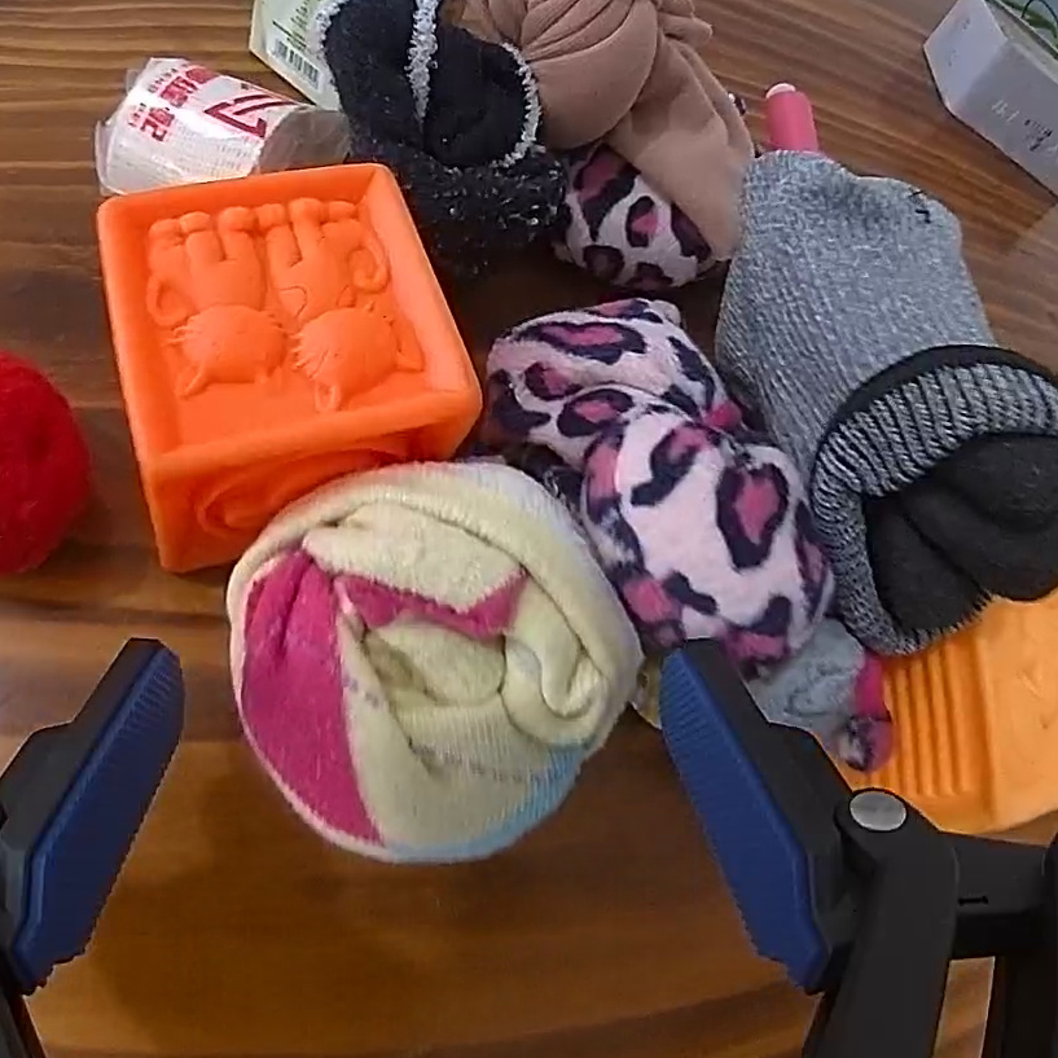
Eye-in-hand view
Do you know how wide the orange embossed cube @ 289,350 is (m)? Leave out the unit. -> 0.053
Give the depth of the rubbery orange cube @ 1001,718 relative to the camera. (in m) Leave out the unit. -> 0.120
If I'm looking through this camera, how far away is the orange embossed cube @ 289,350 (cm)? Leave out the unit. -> 12.3
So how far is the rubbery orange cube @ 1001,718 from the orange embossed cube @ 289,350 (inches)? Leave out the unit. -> 6.0
